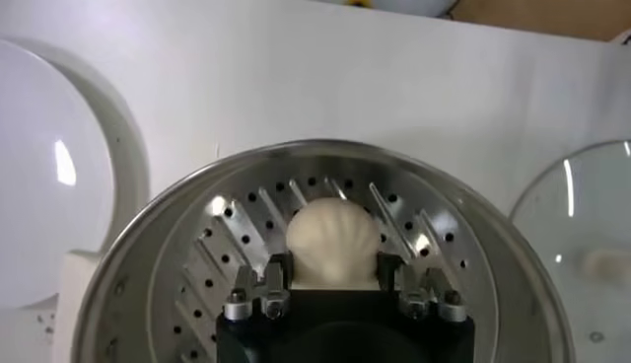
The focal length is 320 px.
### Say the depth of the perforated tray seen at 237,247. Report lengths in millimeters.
Around 253 millimeters.

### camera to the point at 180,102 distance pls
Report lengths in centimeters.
About 38.4 centimeters.

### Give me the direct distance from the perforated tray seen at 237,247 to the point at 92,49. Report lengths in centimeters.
The distance is about 31.6 centimeters.

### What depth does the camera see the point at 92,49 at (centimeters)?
Roughly 37.8 centimeters from the viewpoint.

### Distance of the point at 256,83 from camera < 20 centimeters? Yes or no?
no

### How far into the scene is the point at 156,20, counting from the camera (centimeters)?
The depth is 37.3 centimeters.

